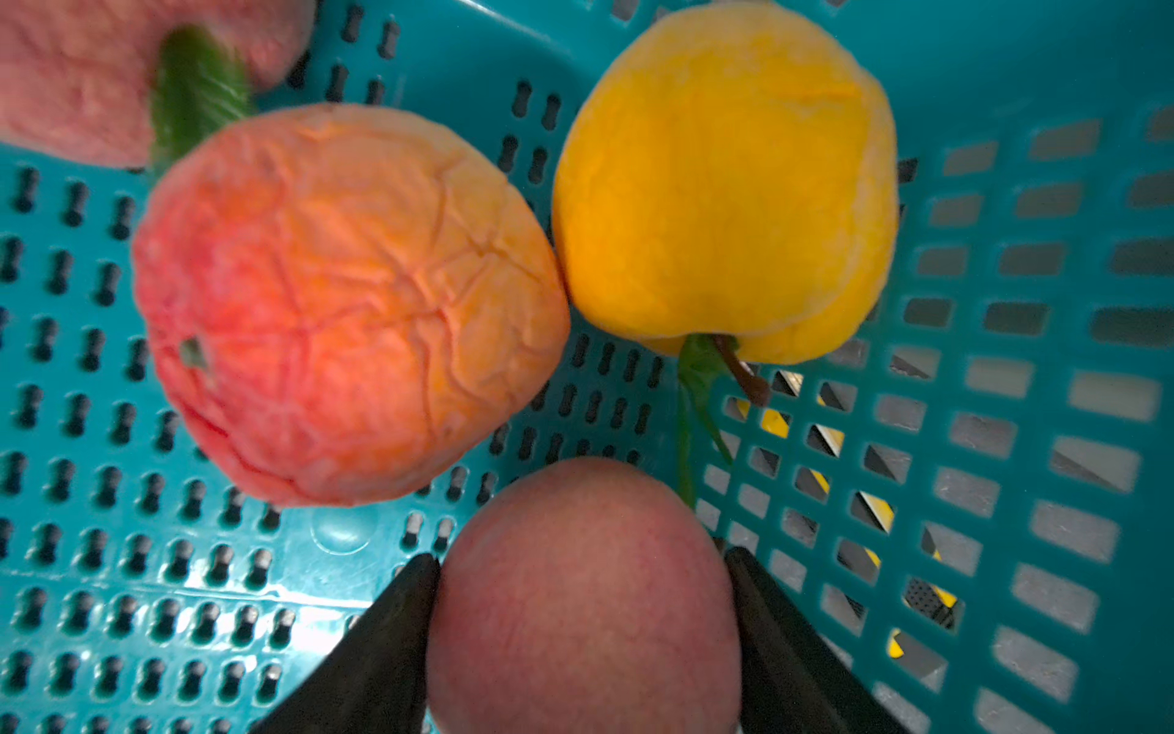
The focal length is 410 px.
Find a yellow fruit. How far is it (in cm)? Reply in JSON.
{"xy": [725, 185], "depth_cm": 6.7}
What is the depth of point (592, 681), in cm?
6.5
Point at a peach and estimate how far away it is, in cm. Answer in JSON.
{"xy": [584, 597], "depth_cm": 7.0}
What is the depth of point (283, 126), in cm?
5.3
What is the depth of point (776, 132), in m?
0.07
